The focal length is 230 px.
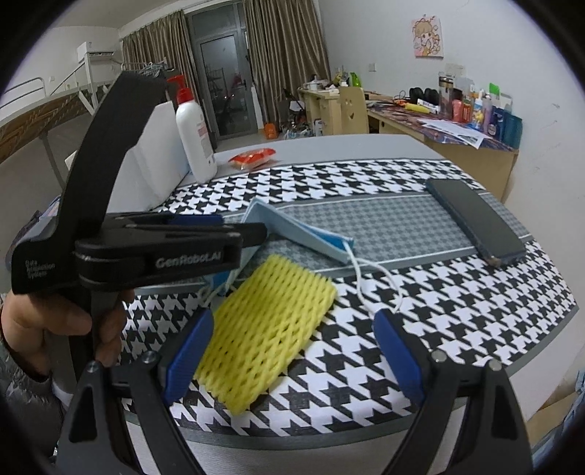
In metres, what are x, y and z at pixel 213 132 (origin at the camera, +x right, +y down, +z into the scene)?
(-1.370, -2.020, 3.337)

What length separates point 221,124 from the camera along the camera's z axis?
10.979 feet

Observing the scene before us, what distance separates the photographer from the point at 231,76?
278.5 cm

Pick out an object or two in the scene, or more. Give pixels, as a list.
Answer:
- yellow foam net sleeve (267, 329)

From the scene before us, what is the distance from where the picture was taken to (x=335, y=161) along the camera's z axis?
0.353 metres

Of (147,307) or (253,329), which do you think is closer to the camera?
(253,329)

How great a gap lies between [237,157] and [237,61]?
3.734 m

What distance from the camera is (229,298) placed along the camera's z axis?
6.24 inches

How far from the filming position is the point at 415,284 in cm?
16.1

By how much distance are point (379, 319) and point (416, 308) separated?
0.198ft

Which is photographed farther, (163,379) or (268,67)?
(268,67)

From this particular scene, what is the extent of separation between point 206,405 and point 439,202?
0.316 m

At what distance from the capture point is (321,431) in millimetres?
96

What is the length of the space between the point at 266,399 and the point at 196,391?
0.049m

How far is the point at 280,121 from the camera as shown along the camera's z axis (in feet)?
9.896

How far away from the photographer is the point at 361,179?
0.297 metres

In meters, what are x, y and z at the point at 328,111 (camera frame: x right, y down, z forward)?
(0.284, -1.087, 1.513)

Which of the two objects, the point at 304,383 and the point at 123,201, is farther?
the point at 123,201
